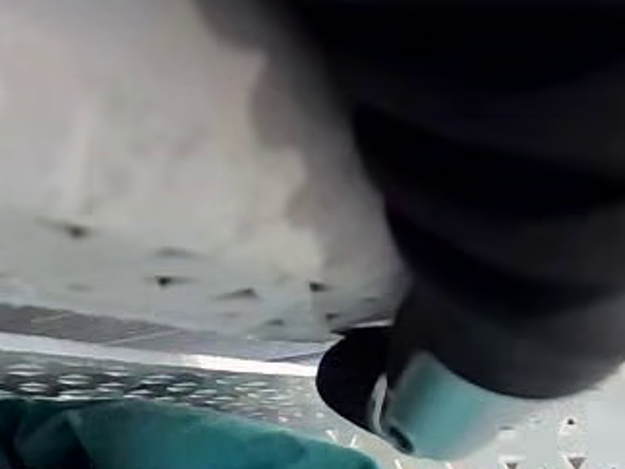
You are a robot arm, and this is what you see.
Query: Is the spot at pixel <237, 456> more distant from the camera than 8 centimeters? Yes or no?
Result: Yes.
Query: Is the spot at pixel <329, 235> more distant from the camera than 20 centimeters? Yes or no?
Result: No.
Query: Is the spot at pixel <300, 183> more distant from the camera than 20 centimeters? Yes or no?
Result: No.
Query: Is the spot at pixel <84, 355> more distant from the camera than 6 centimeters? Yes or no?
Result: Yes.
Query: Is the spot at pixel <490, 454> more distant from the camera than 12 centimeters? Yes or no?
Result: Yes.
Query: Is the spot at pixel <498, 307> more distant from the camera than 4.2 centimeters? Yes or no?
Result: Yes.
